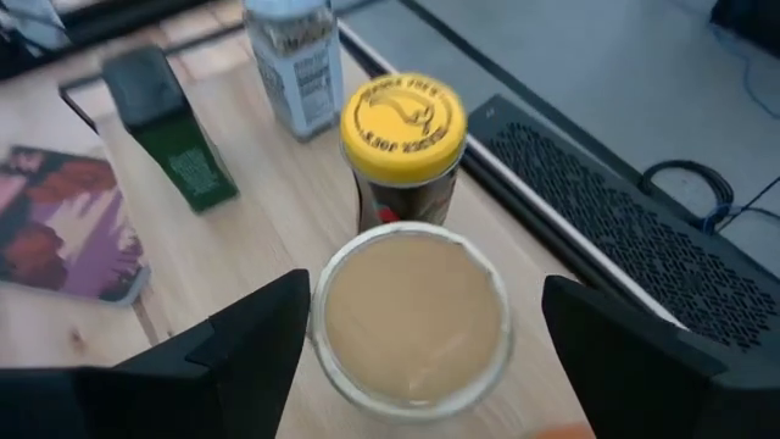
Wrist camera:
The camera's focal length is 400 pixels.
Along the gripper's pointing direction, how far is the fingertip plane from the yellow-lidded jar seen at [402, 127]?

About 52 millimeters.

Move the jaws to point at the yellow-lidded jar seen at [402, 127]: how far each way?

Left: 7 millimeters and up: 37 millimeters.

